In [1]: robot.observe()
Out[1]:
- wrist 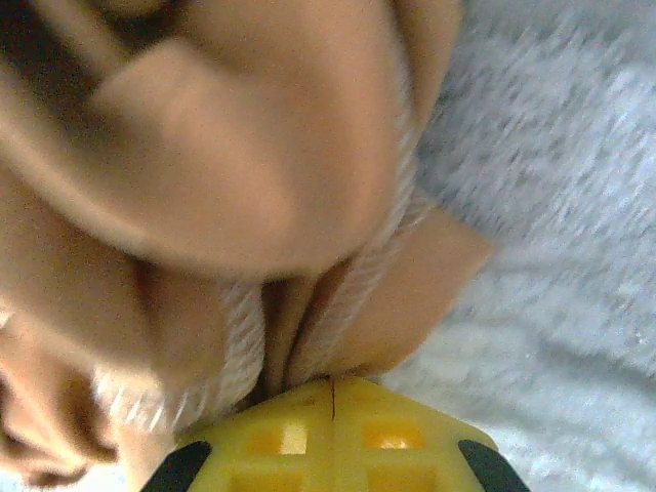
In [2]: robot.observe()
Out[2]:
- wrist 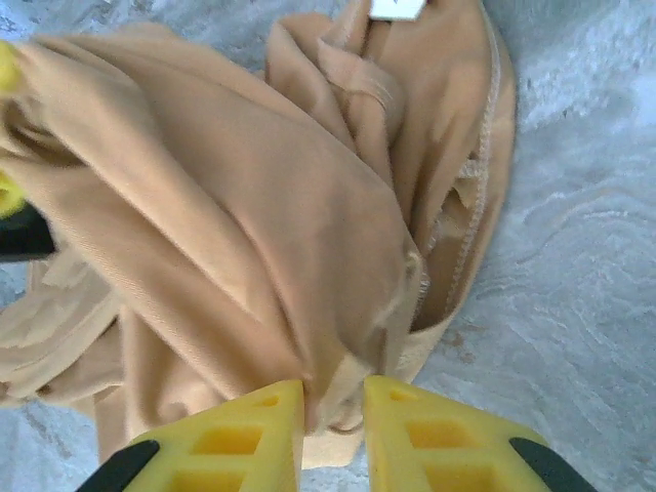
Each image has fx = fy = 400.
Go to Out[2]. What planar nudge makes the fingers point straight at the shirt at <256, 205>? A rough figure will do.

left: 20mm and up: 37mm

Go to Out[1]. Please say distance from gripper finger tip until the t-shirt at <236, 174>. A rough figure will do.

61mm

